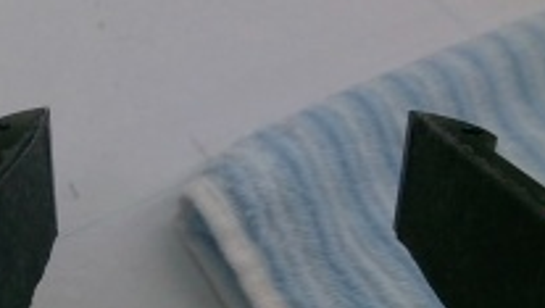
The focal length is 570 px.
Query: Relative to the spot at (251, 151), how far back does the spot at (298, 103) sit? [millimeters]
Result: 41 mm
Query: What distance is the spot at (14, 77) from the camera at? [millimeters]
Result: 176 mm
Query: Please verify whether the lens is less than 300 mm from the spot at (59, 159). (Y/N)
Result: Y
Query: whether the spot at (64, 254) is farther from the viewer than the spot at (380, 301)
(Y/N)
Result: N
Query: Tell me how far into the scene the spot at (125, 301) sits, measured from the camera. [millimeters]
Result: 147 mm
